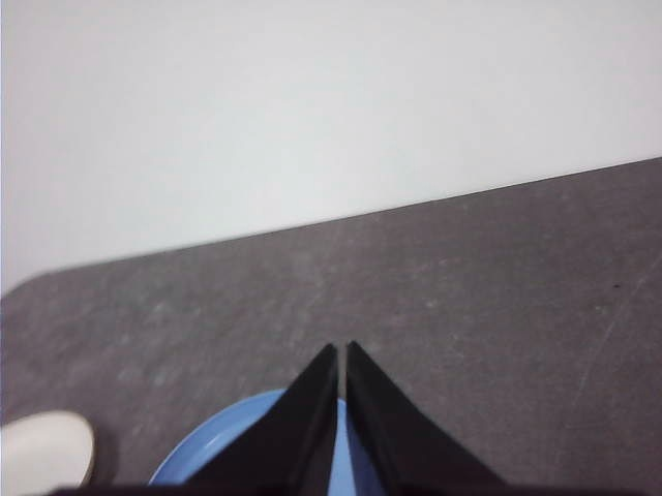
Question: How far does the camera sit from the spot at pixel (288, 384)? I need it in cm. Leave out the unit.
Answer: 48.4

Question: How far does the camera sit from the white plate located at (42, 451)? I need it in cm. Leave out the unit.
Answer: 48.4

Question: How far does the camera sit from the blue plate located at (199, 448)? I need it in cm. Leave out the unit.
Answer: 41.8

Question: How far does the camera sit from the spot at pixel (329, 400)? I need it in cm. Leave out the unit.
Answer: 9.5

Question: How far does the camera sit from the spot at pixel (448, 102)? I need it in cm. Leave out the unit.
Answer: 69.0

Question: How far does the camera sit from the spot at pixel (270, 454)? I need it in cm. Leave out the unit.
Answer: 7.3

